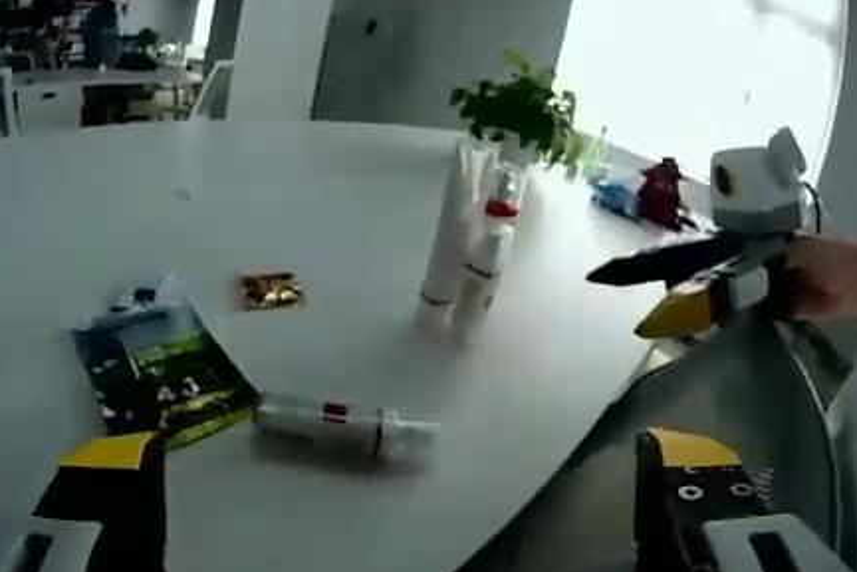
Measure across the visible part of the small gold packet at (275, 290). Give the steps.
Actual size: about 6.2 cm
Opposite edges: (241, 293), (301, 288)
Size in pixels = sqrt((301 - 241)^2 + (293 - 288)^2) = 60 px
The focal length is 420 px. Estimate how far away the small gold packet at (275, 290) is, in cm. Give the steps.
Distance from the camera = focal length * actual size / size in pixels = 420 * 6.2 / 60 = 43.4 cm
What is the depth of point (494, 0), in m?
2.59
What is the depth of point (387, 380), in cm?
33.5
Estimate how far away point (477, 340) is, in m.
0.41
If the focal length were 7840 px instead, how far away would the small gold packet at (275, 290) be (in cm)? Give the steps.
Distance from the camera = focal length * actual size / size in pixels = 7840 * 6.2 / 60 = 810.1 cm
